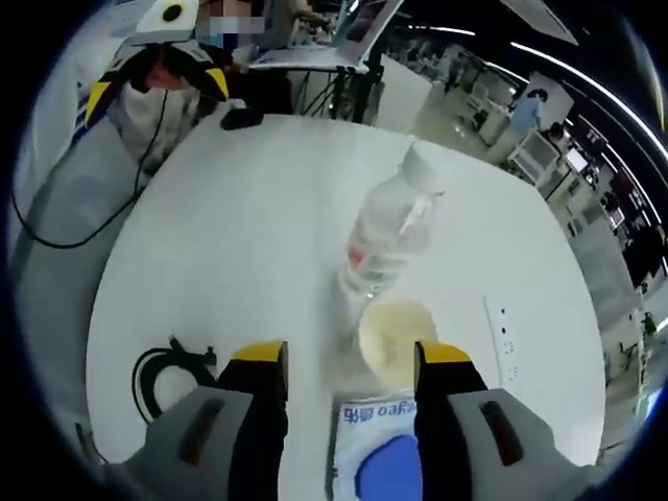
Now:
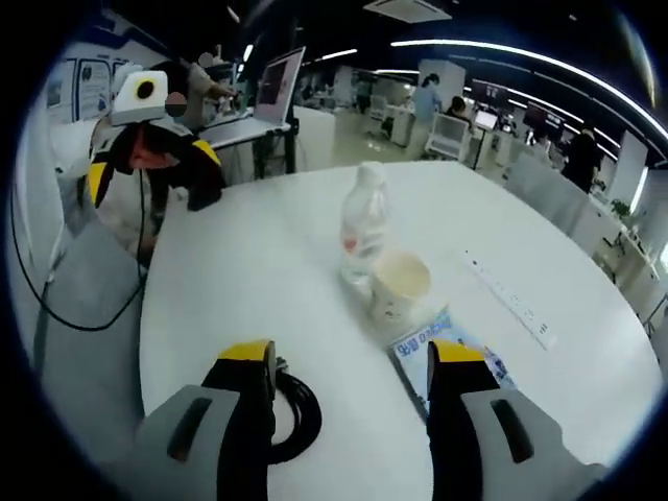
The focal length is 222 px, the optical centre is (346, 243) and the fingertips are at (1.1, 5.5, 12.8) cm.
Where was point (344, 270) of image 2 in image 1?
[342, 274]
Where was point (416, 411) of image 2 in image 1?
[325, 479]
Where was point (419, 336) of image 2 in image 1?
[379, 408]
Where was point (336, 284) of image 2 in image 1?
[326, 287]
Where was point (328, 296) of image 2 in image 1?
[308, 303]
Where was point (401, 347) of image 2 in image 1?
[349, 411]
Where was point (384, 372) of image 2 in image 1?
[318, 430]
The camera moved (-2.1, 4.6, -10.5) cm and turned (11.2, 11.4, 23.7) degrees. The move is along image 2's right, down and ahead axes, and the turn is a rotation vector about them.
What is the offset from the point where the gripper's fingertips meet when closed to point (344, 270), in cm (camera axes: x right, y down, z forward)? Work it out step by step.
In image 1: (342, 274)
Lens distortion: small
Without the rotation = (342, 274) rotated by (-11.2, -11.4, -23.7) degrees = (320, 328)
Parallax in y = 328 − 270 = 58 px
Pixels from centre = 328 − 243 = 85 px
Depth = (focal length × move down − pixels from centre × move ahead) ÷ parallax = (222 × 4.6 − 85 × (-10.5)) ÷ 58 = (1021.2 − (-892.5)) ÷ 58 = 1913.7 ÷ 58 = 33.0 cm
Right of the camera = (x − centre x) × depth ÷ focal length = (344 − 346) × 33.0 ÷ 222 = -0.3 cm
Down from the camera = (y − centre y) × depth ÷ focal length = (270 − 243) × 33.0 ÷ 222 = 4.0 cm
From the fingertips = (right, down, depth) − fingertips = (-0.3, 4.0, 33.0) − (1.1, 5.5, 12.8) = (-1.4, -1.5, 20.2) cm
Between the fingers? no
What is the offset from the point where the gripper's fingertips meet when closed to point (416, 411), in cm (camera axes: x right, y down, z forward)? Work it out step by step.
In image 1: (325, 479)
Lens distortion: too large to triangulate
Depth by eye ≈ 18.4 cm
Right of the camera ≈ 7.8 cm
Down from the camera ≈ 18.8 cm
From the fingertips = (right, down, depth) − fingertips = (7.8, 18.8, 18.4) − (1.1, 5.5, 12.8) = (6.7, 13.3, 5.6) cm
Between the fingers? no
